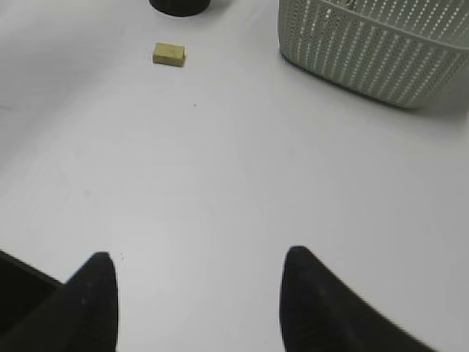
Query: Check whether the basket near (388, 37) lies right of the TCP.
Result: Yes
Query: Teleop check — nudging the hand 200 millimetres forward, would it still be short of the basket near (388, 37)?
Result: Yes
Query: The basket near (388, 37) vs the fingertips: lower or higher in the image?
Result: Higher
